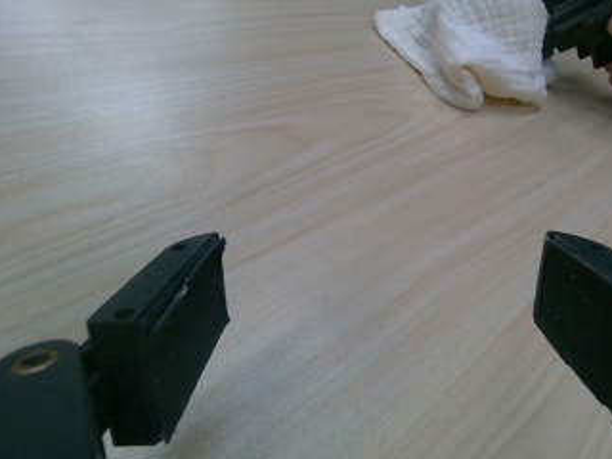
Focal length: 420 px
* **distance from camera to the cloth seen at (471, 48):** 11.6 in
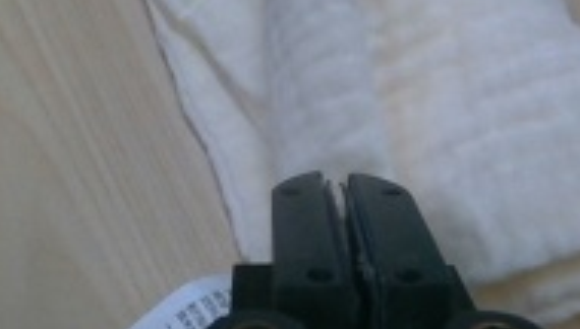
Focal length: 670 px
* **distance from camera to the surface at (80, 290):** 5.1 in
